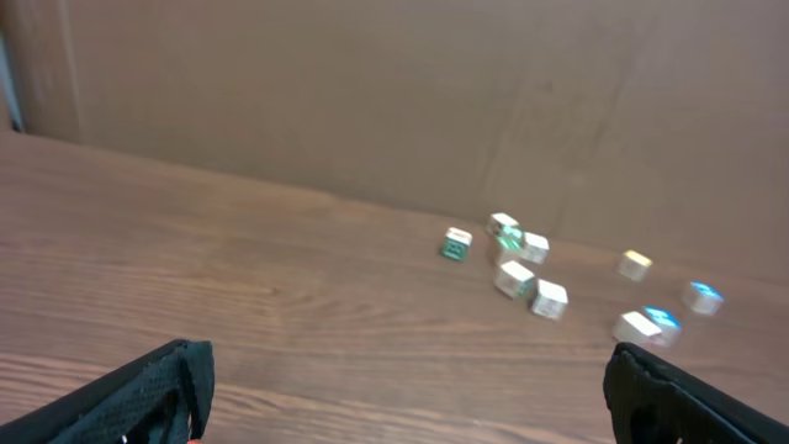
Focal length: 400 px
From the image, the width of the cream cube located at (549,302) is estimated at four centimetres.
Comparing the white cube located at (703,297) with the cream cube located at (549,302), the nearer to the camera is the cream cube.
